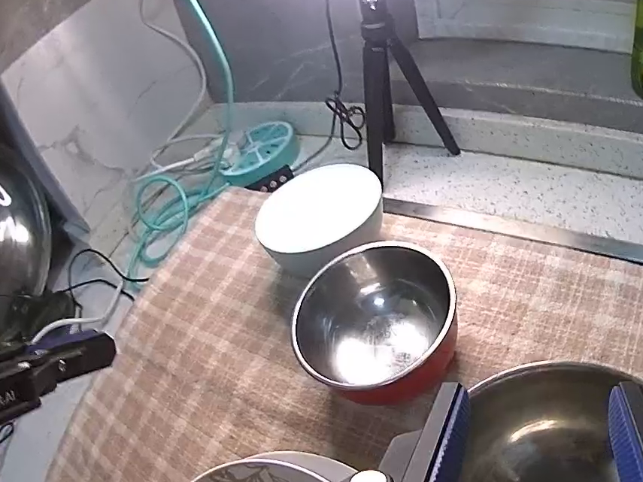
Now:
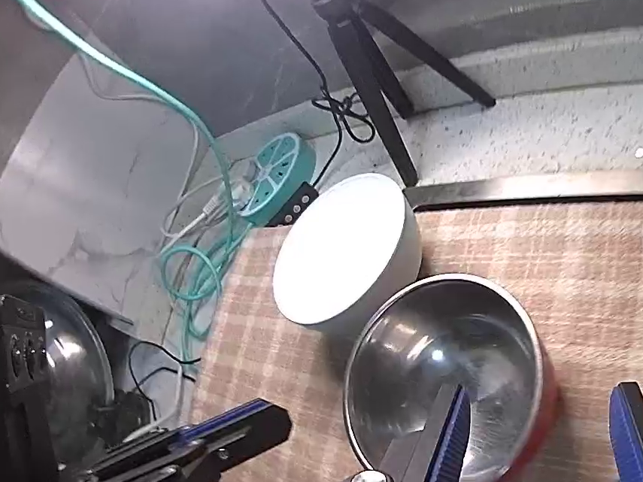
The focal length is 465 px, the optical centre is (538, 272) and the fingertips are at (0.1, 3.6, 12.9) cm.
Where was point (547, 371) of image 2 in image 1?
[450, 336]
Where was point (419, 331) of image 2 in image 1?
[366, 280]
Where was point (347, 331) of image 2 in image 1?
[307, 269]
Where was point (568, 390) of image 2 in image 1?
[462, 355]
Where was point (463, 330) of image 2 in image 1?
[399, 290]
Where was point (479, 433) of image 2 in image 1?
[388, 367]
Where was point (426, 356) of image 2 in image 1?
[364, 300]
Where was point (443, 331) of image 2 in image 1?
[384, 287]
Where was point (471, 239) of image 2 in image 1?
[417, 239]
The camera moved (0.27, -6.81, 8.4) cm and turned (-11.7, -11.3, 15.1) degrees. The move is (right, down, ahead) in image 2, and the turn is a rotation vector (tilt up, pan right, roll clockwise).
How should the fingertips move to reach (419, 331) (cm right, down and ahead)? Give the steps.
In image 1: (366, 280)
Lens distortion: small
Without the rotation = (366, 280) rotated by (11.7, 11.3, -15.1) degrees = (458, 218)
Shift in y = 218 - 331 = -113 px
Pixels from centre = 218 - 272 = -54 px
Depth = (focal length * move down - pixels from centre * move ahead) / shift = (465 * (-6.81) - (-54) * 8.4) / (-113) = (-3166.65 - (-453.6)) / (-113) = -2713.05 / (-113) = 24.0 cm
Right of the camera = (x - centre x) * depth / focal length = (419 - 538) * 24.0 / 465 = -6.1 cm
Down from the camera = (y - centre y) * depth / focal length = (331 - 272) * 24.0 / 465 = 3.0 cm
Offset = (right, down, depth) - fingertips = (-6.1, 3.0, 24.0) - (0.1, 3.6, 12.9) = (-6.2, -0.6, 11.1) cm
Between the fingers? no
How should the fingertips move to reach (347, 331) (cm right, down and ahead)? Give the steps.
In image 1: (307, 269)
Lens distortion: significant, but it mostly cancels in the depth
Without the rotation = (307, 269) rotated by (11.7, 11.3, -15.1) degrees = (405, 223)
Shift in y = 223 - 331 = -108 px
Pixels from centre = 223 - 272 = -49 px
Depth = (focal length * move down - pixels from centre * move ahead) / shift = (465 * (-6.81) - (-49) * 8.4) / (-108) = (-3166.65 - (-411.6)) / (-108) = -2755.05 / (-108) = 25.5 cm
Right of the camera: about -11.3 cm
Down from the camera: about 3.5 cm
Offset = (right, down, depth) - fingertips = (-11.3, 3.5, 25.5) - (0.1, 3.6, 12.9) = (-11.4, -0.1, 12.6) cm
Between the fingers? no
